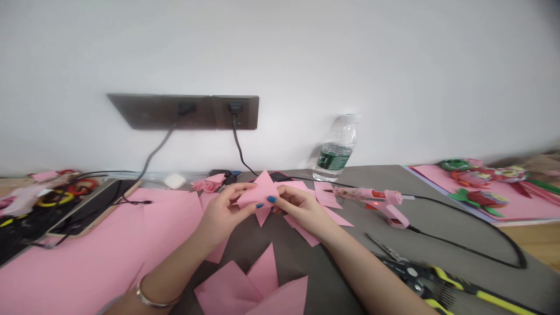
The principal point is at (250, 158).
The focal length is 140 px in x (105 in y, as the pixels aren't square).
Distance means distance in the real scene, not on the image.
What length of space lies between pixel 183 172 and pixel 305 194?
1.139 feet

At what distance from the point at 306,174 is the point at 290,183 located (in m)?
0.094

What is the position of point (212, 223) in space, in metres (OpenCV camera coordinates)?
(-0.055, 0.125, 0.197)

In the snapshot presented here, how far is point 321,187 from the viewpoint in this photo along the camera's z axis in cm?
34.7

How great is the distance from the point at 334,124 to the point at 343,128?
0.024 meters

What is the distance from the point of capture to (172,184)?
344mm

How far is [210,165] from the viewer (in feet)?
1.345

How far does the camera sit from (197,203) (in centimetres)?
29.7

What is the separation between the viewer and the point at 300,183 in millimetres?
348

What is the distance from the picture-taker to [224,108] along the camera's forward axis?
0.825ft

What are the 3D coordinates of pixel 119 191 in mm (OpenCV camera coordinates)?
(-386, 129, 401)

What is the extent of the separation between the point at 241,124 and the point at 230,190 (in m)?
0.171

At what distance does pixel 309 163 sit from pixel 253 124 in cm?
24.4

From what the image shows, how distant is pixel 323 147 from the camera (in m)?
0.325

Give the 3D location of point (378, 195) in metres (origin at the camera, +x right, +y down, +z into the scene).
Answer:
(0.230, 0.088, 0.246)

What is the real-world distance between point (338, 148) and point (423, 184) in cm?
28.8

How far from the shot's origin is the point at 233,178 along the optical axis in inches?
14.85

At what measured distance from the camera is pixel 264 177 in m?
0.268
